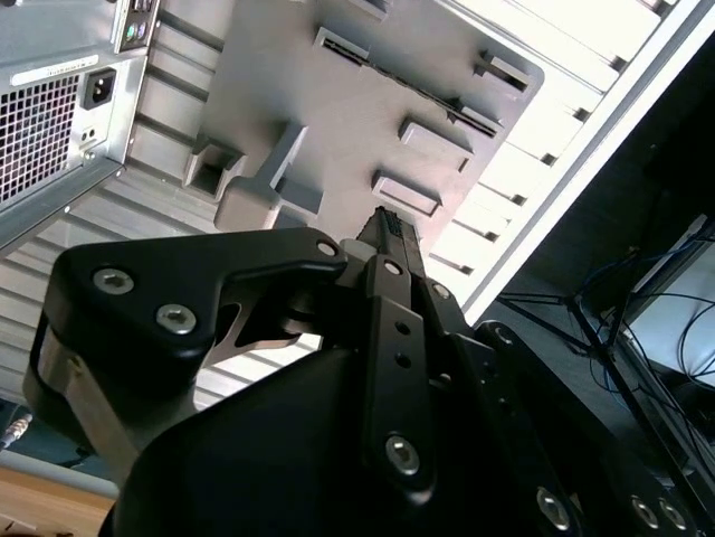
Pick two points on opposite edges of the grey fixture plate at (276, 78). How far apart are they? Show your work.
Real size: about 21.6 cm
Edge pixels: (233, 19), (476, 181)
Size in the image = sqrt((476 - 233)^2 + (181 - 19)^2) = 292 px
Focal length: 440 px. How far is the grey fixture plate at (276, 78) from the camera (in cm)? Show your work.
Depth = focal length * real size / size in the image = 440 * 21.6 / 292 = 32.5 cm
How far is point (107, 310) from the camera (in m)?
0.070
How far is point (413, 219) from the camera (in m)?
0.380
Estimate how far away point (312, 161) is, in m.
0.356
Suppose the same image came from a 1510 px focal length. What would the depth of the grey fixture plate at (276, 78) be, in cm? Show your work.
Depth = focal length * real size / size in the image = 1510 * 21.6 / 292 = 111.7 cm
